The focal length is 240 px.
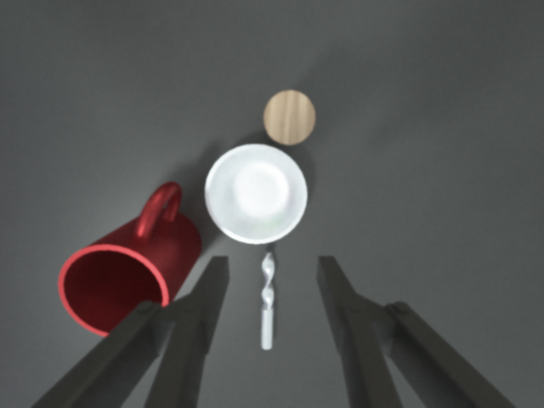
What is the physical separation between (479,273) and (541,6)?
219 mm

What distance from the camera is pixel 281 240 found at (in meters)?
0.225

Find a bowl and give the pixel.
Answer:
[256, 194]

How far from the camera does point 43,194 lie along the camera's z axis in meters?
0.212

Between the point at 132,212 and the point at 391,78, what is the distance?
9.58 inches

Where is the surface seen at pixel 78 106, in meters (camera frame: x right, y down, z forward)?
(-0.154, -0.077, 0.194)

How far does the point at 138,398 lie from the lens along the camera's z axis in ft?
0.897

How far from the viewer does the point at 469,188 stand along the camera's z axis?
0.699ft

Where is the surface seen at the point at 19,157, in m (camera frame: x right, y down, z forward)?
(-0.211, -0.039, 0.204)

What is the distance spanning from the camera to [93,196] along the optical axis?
0.213 meters

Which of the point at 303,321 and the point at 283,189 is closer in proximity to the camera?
the point at 283,189

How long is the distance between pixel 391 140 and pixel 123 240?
0.691 ft

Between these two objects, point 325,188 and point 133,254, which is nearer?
point 133,254

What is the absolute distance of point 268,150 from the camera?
0.185 m

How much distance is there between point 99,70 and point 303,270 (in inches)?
9.34

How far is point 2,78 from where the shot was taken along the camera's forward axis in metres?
0.188

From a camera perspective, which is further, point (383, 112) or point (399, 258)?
point (399, 258)

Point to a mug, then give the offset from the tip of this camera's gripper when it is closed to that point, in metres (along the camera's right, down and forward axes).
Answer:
[123,277], offset (-0.123, 0.030, 0.084)

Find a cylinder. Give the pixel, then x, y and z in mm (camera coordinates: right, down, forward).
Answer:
[289, 117], at (9, -43, 122)

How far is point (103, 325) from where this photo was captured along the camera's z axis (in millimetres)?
161
